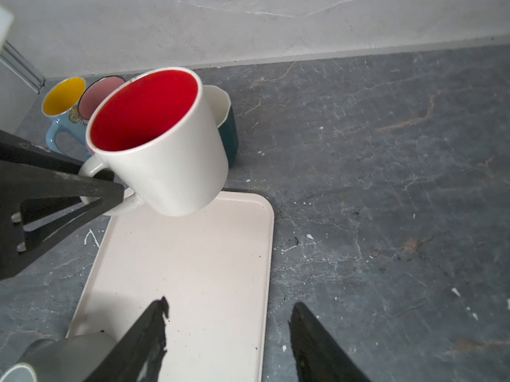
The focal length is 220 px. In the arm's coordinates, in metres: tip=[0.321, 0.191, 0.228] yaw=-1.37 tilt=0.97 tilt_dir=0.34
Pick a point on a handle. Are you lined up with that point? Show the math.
Handle: pixel (95, 164)
Spot straight below the gripper: (259, 311)
Offset right in the picture: about -0.091 m
Offset up in the picture: about 0.084 m
Picture right, in the arm's axes = (cos(yaw), sin(yaw)) = (cos(-1.37), sin(-1.37)) = (0.199, -0.980)
Picture up, in the arm's axes = (-sin(yaw), cos(yaw)) = (0.980, 0.199)
Move = offset right * picture right + offset up * picture up = -0.091 * (0.199, -0.980) + 0.084 * (0.980, 0.199) = (0.064, 0.106) m
Target = tip + move = (0.321, 0.191) + (0.064, 0.106) = (0.385, 0.297) m
Distance to move = sqrt(0.064^2 + 0.106^2) = 0.124 m
Lined up (within 0.02 m)? 0.124 >= 0.02, so no
